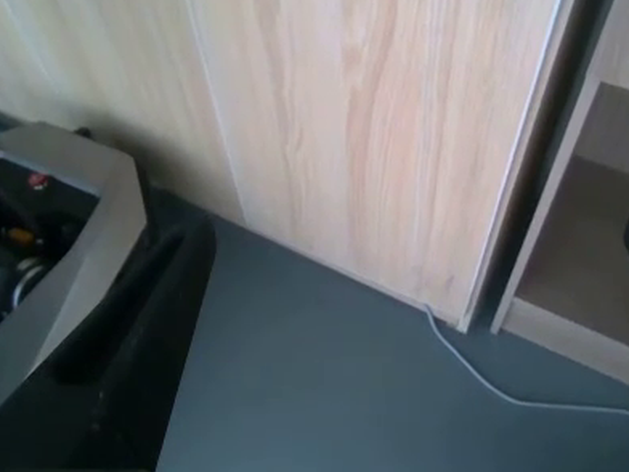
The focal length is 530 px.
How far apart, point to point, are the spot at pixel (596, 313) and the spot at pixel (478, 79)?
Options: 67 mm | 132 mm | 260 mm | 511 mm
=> 511 mm
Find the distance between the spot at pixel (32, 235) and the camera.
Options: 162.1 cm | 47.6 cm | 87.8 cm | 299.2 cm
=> 87.8 cm
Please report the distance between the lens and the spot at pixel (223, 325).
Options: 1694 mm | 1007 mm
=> 1007 mm
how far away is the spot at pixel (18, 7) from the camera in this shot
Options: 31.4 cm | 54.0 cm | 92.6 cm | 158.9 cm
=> 92.6 cm
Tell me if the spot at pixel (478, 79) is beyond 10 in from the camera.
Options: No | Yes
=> Yes
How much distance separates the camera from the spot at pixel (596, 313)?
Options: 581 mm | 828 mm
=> 828 mm
